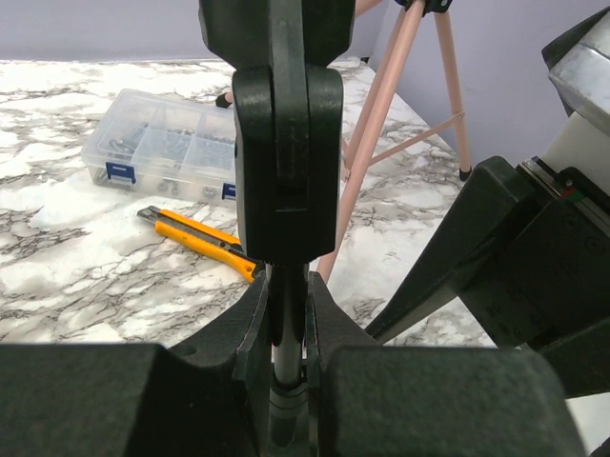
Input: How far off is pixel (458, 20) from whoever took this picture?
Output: 61.6 centimeters
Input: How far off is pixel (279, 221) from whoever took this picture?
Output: 8.5 centimeters
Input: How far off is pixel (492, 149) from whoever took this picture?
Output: 60.9 centimeters
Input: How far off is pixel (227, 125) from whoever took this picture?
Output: 49.4 centimeters
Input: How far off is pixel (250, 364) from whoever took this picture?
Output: 7.6 centimeters
